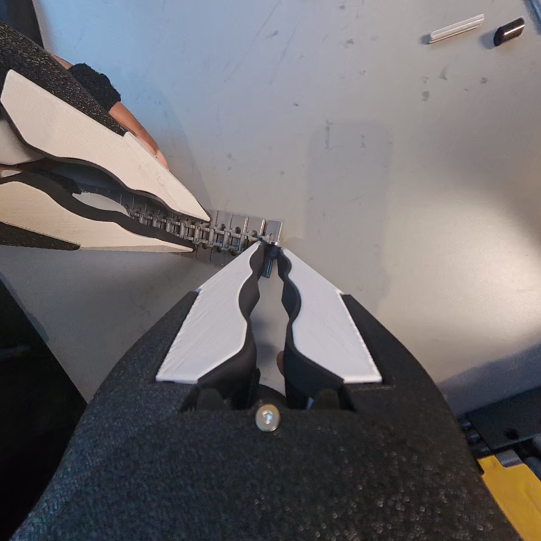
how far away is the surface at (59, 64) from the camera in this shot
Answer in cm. Approximately 9.5 centimeters.
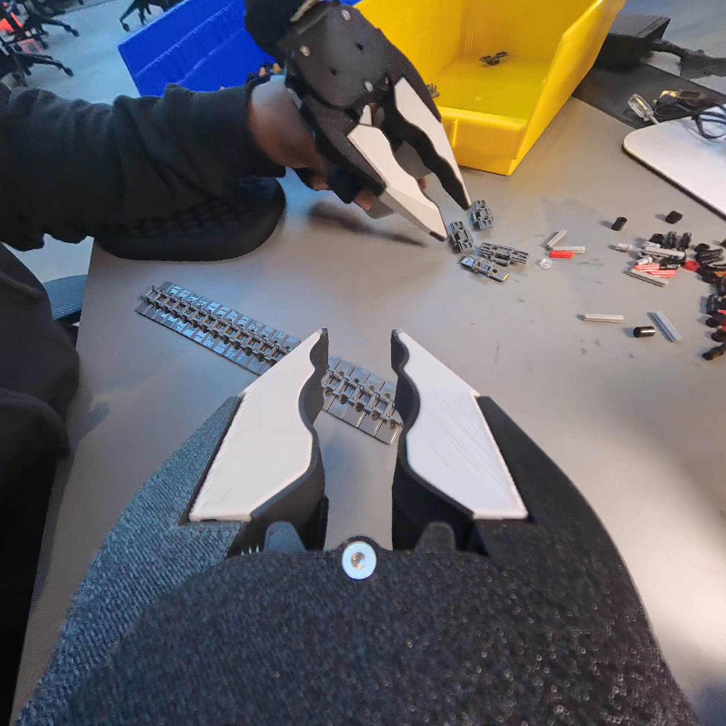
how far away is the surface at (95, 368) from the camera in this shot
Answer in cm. Approximately 24.5 centimeters.
